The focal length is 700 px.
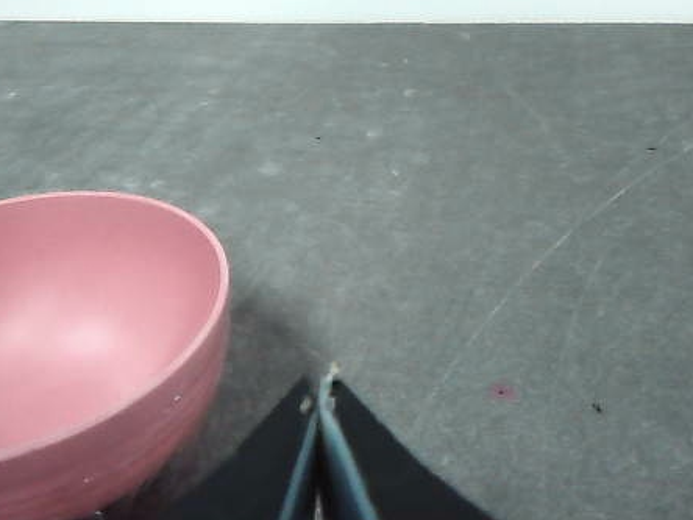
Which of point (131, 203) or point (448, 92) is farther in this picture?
point (448, 92)

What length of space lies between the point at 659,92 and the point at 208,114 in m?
0.35

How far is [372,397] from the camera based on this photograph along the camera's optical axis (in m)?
0.30

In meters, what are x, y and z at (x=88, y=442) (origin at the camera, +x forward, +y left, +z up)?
(0.186, 0.069, -0.049)

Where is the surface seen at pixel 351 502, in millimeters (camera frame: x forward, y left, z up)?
(93, -1, -32)

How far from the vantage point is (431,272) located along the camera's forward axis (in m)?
0.37

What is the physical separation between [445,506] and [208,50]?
680 mm

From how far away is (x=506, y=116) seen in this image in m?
0.54

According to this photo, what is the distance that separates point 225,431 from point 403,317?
0.10 m

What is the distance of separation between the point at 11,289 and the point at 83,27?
1.901ft

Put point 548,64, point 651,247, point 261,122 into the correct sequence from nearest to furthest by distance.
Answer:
point 651,247 < point 261,122 < point 548,64

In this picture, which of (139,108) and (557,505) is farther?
(139,108)

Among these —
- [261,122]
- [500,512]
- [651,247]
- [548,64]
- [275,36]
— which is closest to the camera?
[500,512]

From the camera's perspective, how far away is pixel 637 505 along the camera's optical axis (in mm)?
253

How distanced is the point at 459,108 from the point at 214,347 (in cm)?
37.9

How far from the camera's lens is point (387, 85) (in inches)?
23.69

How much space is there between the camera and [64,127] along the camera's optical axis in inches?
21.74

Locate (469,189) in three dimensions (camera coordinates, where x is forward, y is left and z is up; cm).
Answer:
(44.3, -7.7, 4.4)

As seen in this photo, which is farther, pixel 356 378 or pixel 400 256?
pixel 400 256

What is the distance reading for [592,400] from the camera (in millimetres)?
294

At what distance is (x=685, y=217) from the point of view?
0.41 m

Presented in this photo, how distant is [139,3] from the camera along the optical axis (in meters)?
0.79

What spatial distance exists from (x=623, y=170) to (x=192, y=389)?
1.112 feet
